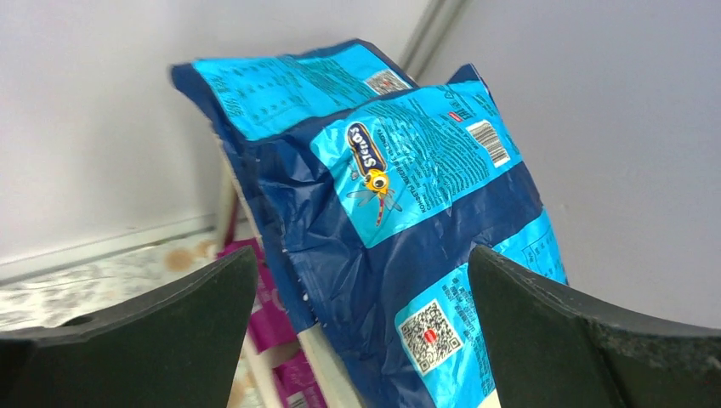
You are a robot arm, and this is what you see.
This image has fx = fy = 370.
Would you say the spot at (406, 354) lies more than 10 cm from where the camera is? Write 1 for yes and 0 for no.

1

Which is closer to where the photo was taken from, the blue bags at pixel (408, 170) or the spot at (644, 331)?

Should be the spot at (644, 331).

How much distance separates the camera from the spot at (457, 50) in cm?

Roughly 44 cm.

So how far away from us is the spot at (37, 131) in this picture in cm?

I'd say 33 cm.

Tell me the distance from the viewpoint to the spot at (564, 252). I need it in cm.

It's 39 cm away.

